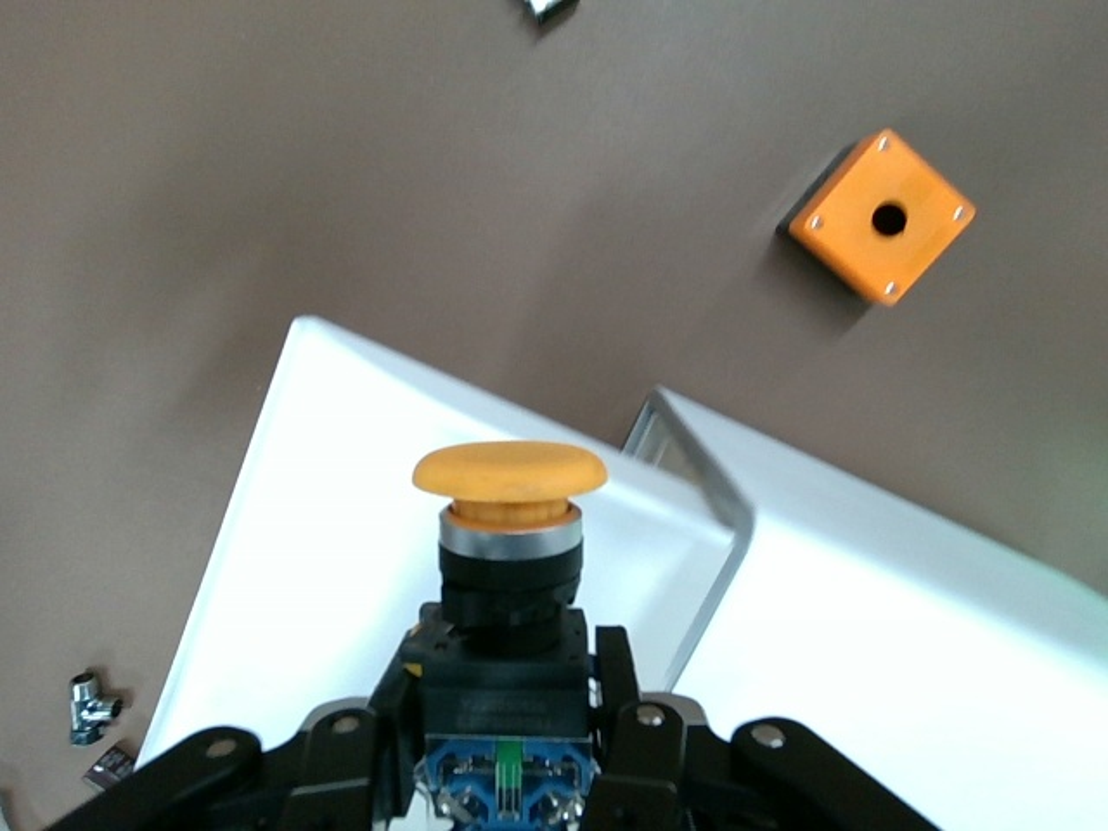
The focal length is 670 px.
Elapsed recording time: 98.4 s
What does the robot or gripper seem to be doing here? It seems to be holding a yellow-topped push button above some white trays or panels.
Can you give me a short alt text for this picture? A black gripper holds a yellow mushroom-shaped push button, with an orange box with a round hole lying on a brownish-grey surface.
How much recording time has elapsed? The elapsed recording time is 98.4 seconds.
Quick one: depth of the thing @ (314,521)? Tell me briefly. 29.6 centimetres from the camera.
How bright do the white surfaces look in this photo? Very bright, almost washed out.
